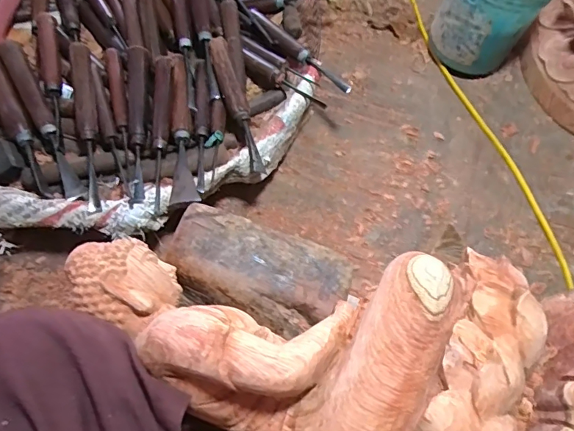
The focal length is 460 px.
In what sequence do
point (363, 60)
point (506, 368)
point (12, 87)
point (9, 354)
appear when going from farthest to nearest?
point (363, 60) > point (12, 87) > point (9, 354) > point (506, 368)

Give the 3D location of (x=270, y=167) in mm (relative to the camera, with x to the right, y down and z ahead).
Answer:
(-18, -54, 515)

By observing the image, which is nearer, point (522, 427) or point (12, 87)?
point (522, 427)

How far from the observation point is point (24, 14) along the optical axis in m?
0.570

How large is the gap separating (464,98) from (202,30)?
0.343 meters

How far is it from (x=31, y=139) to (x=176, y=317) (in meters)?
0.317

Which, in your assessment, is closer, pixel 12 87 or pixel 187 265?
pixel 187 265

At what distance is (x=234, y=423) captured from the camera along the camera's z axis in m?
0.297

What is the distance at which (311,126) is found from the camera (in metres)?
0.583

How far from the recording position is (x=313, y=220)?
0.536 metres

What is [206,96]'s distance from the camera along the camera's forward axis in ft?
1.710

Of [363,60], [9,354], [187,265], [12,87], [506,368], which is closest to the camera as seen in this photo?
[506,368]

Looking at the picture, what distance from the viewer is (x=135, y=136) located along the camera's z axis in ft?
1.586

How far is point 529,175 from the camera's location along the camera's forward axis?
0.572 meters

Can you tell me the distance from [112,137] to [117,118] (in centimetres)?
2.2

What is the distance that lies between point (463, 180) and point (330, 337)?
13.71 inches

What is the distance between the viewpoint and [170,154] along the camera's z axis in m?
0.499

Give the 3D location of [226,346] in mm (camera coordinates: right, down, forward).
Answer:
(-36, 79, 279)

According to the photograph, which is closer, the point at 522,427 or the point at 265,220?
the point at 522,427

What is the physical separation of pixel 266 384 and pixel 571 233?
44.6 cm

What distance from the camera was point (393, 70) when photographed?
0.620m

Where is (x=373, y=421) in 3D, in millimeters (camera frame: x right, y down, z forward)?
(49, 117, 261)

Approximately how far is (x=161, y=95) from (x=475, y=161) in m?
0.382
